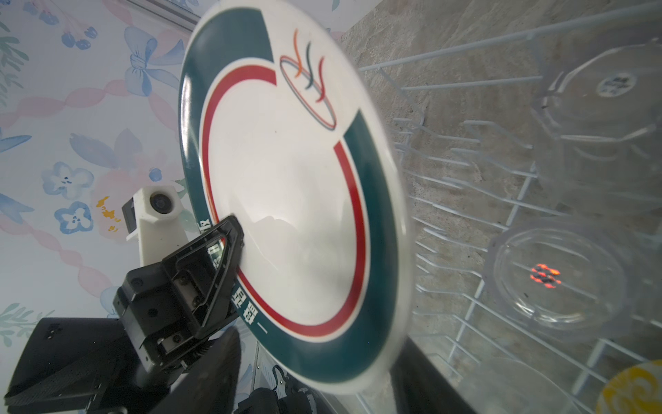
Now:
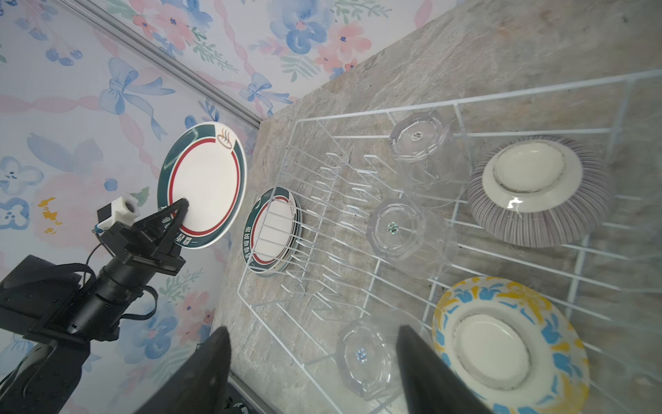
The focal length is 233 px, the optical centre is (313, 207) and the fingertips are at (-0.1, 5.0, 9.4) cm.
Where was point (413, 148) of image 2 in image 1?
[608, 118]
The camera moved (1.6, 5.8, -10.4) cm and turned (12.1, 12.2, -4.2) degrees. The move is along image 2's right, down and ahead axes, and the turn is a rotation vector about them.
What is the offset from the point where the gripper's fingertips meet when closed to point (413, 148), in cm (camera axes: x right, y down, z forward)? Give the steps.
Match in image 1: (608, 118)
Lens distortion: small
Corrected for the turn = (608, 118) rotated by (-12.1, -12.2, 4.2) degrees = (500, 197)
Shift in x = 500 - 413 = 87 px
Pixels from centre = 500 - 313 = 187 px
Depth = (focal length · move right - pixels from centre · move ahead) / shift = (233 · 1.6 - 187 · (-10.4)) / 87 = (372.8 - (-1944.8)) / 87 = 2317.6 / 87 = 26.6 cm
Right of the camera ≈ 11.5 cm
Down from the camera ≈ -6.3 cm
From the fingertips = (right, down, depth) - fingertips = (11.5, -6.3, 26.6) - (-0.1, 5.0, 9.4) = (11.6, -11.3, 17.2) cm
Would the fingertips close on that exact spot? no
